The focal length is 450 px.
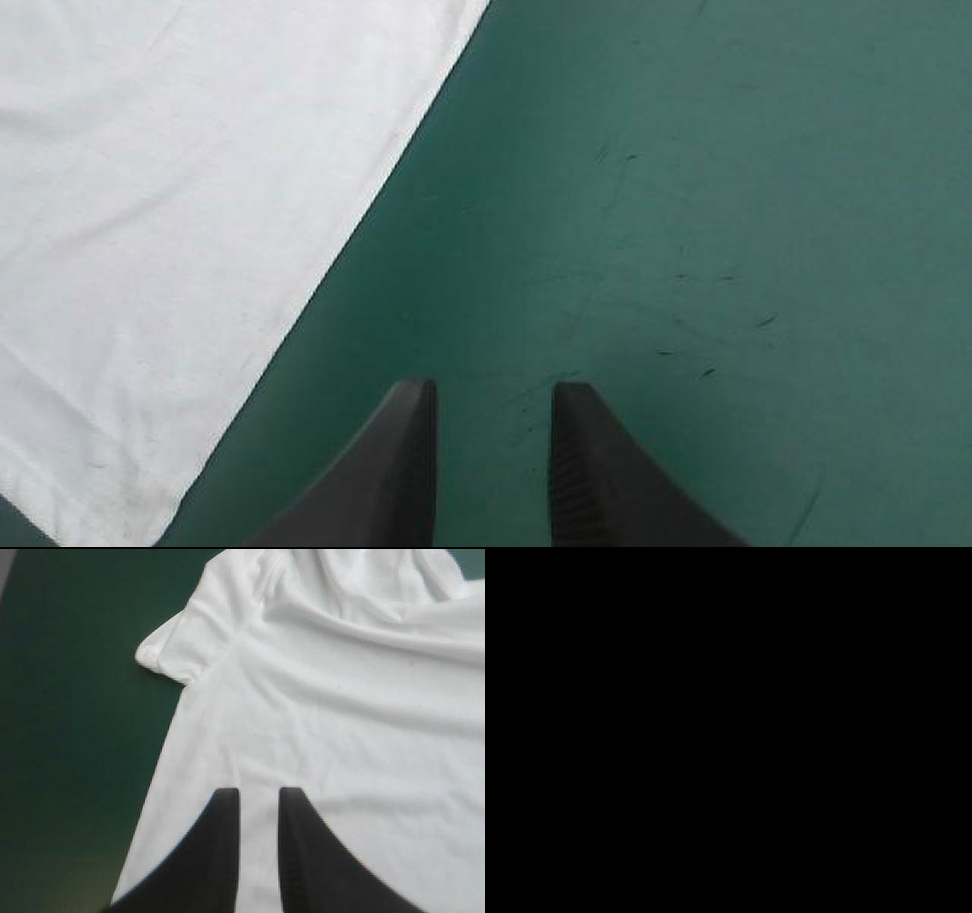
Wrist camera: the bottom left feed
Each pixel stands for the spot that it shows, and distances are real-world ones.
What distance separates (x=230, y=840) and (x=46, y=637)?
0.45 metres

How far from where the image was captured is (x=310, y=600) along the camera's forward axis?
44.5 centimetres

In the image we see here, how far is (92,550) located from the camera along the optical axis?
50.3 cm

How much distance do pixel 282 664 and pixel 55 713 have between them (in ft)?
0.75

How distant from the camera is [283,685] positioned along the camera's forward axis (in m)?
0.43

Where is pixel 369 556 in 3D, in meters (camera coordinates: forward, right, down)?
(0.455, 0.132, -0.181)

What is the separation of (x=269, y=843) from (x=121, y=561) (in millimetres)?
339

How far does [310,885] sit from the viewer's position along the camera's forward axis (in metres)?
0.07

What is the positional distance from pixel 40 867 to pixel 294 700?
27.1cm

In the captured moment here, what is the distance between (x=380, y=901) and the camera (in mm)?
70

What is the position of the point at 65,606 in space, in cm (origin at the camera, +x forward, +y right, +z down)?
(48.7, -19.1, -13.4)

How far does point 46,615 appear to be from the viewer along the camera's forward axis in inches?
19.17

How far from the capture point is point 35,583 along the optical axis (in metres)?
0.50

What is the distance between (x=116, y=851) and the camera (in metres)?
0.41

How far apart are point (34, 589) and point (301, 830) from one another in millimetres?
503

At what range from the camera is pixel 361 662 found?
432mm

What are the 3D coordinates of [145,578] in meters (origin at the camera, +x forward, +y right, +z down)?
(0.486, -0.105, -0.166)

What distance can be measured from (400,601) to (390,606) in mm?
14
